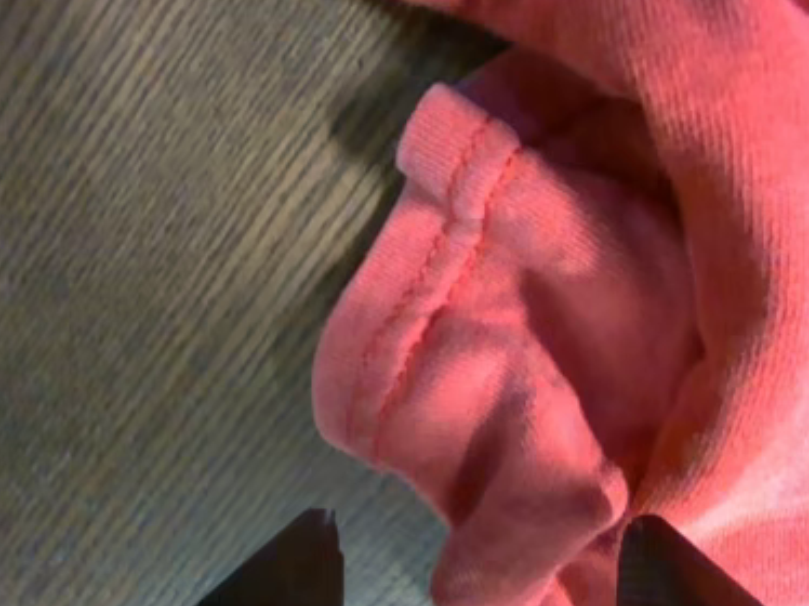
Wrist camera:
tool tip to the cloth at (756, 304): 4.9 centimetres
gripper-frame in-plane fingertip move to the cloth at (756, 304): right 3.7 centimetres and up 3.1 centimetres
